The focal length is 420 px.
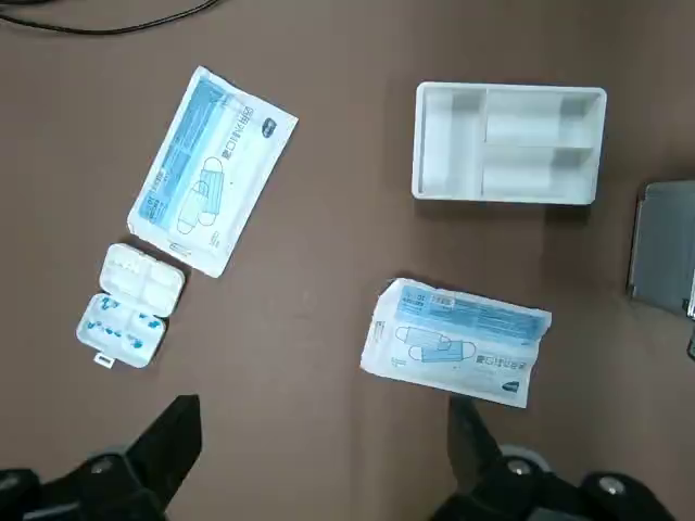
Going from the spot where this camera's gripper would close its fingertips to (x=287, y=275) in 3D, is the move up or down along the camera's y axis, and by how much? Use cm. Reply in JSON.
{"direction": "up", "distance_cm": 3.9}

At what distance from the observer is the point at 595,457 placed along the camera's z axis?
2.036 ft

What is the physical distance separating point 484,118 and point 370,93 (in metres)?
0.153

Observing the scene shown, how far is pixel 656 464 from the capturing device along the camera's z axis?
620mm

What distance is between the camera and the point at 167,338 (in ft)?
1.997

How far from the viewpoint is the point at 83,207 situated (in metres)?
0.584

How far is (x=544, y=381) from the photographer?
60.6 cm

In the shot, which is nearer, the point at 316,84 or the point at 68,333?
the point at 316,84

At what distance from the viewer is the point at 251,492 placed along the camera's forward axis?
2.102 feet

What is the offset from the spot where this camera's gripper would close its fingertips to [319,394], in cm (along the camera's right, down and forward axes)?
(-3.5, 13.7, 46.0)

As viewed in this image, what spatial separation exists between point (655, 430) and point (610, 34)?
557 mm

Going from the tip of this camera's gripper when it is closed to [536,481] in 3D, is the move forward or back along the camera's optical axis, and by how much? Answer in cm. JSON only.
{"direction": "back", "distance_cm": 6.5}

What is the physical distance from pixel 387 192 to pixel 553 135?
23.3 centimetres

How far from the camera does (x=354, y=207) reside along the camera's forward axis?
22.72 inches

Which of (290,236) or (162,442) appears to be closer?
(162,442)

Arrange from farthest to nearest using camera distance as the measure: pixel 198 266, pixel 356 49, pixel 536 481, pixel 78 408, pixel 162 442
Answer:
pixel 78 408
pixel 198 266
pixel 356 49
pixel 162 442
pixel 536 481

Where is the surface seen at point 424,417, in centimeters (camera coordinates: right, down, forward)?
(11.0, 22.2, 61.7)

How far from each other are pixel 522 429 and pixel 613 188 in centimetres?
36.4

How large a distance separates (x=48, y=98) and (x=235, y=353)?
1.414ft

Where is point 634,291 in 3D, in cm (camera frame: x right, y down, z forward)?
(38.5, 3.4, 56.3)

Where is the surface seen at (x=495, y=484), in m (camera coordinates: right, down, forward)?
(0.031, 0.047, 0.089)

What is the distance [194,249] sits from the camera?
583mm

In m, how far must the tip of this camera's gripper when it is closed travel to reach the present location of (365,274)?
0.436

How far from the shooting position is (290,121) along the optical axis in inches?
22.06

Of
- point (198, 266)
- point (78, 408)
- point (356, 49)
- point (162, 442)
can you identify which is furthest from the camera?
point (78, 408)

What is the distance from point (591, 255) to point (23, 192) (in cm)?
79.5

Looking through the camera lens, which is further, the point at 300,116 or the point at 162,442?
the point at 300,116
